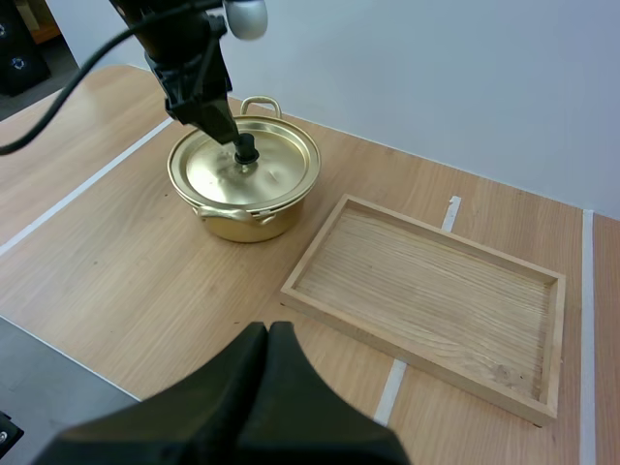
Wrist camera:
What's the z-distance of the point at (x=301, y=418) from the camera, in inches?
The depth is 2.3 inches.
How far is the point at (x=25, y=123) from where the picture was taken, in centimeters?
I'd estimate 57.7 centimeters.
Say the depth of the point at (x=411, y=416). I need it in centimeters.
That's 32.6 centimeters.
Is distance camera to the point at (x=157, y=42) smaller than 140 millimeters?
no
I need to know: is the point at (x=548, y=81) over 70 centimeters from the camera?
no
